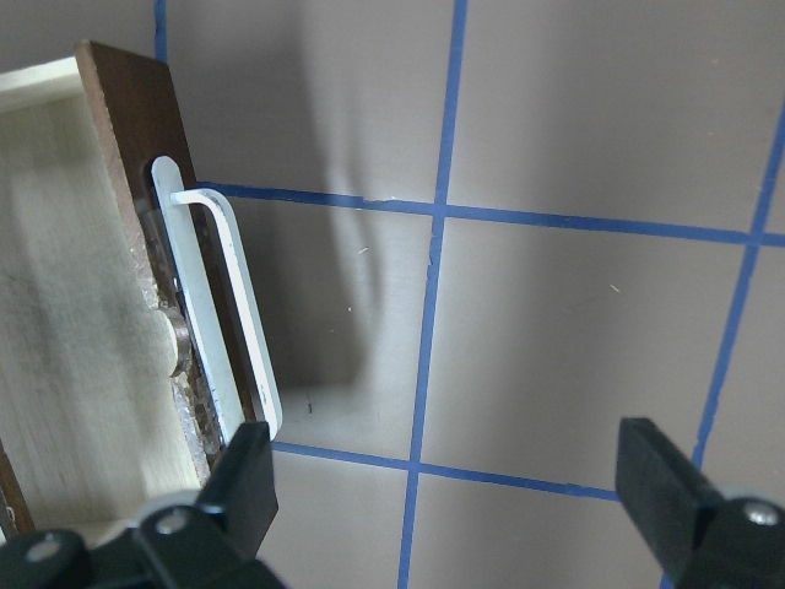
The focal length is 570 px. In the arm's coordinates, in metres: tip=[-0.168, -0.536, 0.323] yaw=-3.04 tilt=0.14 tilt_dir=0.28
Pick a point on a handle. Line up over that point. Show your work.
Handle: at (176, 199)
Spot straight below the gripper: (478, 250)
Offset right in the picture ≈ -0.164 m
Offset up in the picture ≈ 0.053 m
Picture right, in the arm's axes = (cos(yaw), sin(yaw)) = (cos(-3.04), sin(-3.04)) = (-0.995, -0.101)
Picture up, in the arm's axes = (-sin(yaw), cos(yaw)) = (0.101, -0.995)
Move = offset right × picture right + offset up × picture up = -0.164 × (-0.995, -0.101) + 0.053 × (0.101, -0.995) = (0.169, -0.036) m
Target = tip + move = (-0.168, -0.536) + (0.169, -0.036) = (0.001, -0.572) m
Distance to move = √(0.169² + (-0.036)²) = 0.173 m
Lined up before the move (within 0.02 m)? 0.173 ≥ 0.02, so no
